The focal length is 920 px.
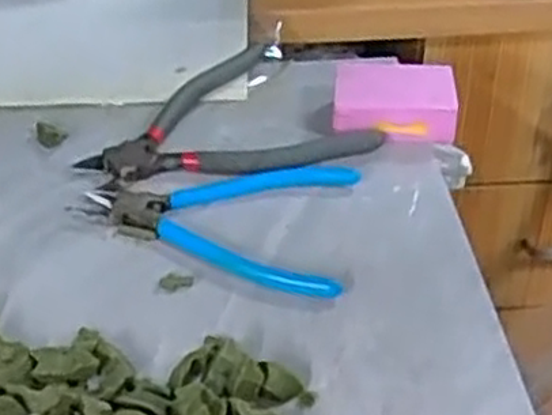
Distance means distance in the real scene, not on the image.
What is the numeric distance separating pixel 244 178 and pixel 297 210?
0.039 metres

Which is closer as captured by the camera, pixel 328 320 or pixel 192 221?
pixel 328 320

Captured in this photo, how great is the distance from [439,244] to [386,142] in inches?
3.58

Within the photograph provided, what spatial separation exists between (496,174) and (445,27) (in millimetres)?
163

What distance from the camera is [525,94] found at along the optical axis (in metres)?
0.769

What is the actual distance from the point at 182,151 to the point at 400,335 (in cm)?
18.1

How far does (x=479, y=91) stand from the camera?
76.8cm

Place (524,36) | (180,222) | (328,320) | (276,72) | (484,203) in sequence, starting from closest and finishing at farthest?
(328,320) < (180,222) < (276,72) < (524,36) < (484,203)

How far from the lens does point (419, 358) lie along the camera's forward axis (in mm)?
417

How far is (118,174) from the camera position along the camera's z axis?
0.527 m

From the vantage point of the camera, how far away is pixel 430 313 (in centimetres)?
44.1

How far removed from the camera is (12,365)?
1.332 feet

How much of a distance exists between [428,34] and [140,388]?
0.426 m

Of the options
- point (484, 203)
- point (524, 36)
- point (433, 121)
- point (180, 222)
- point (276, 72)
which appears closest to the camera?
point (180, 222)

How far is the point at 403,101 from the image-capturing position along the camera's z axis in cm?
54.7

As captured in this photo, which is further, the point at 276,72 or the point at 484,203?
the point at 484,203

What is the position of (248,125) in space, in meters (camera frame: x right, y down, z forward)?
(-0.018, -0.051, 0.574)

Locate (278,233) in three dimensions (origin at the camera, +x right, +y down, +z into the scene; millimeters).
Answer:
(1, 14, 491)

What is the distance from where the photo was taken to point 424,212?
504 millimetres

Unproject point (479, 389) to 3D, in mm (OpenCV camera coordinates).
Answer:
(87, 78, 402)

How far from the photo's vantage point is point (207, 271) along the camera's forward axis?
0.462 metres

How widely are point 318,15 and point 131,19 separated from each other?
5.72 inches
